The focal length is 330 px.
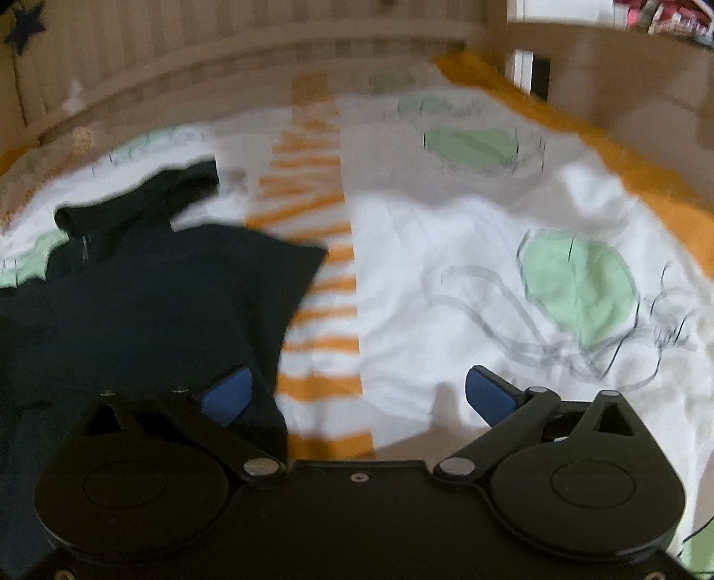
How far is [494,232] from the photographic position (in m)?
0.232

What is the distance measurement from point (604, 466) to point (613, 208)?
304 mm

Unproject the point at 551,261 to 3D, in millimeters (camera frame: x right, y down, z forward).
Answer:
(139, -24, 215)

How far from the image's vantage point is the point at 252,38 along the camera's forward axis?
71.4 centimetres

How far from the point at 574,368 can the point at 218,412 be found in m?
0.165

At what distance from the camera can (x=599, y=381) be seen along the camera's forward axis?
136 millimetres

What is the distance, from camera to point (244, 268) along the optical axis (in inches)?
8.00

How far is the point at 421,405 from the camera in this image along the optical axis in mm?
148

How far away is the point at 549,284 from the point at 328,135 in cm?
35.9

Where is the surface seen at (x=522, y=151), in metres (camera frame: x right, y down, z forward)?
(0.191, -0.170, 0.335)

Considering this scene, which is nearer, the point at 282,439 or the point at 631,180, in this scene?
the point at 282,439

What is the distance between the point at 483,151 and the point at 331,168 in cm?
18.0

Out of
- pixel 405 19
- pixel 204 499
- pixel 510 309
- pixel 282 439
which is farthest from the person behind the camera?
pixel 405 19

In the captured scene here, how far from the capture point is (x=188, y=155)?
0.432 m

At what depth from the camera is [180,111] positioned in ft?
2.363

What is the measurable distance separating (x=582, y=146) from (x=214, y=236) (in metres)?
0.420

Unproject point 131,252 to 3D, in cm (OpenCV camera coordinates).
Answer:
(-20.7, -3.8, 24.9)

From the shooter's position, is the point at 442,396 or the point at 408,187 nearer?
the point at 442,396

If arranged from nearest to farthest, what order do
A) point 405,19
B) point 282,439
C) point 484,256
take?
point 282,439, point 484,256, point 405,19

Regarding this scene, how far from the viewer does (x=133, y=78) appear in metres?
0.711

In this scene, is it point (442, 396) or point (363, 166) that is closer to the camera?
point (442, 396)

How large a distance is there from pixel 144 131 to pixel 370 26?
68.9 centimetres

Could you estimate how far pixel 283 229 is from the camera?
268 millimetres
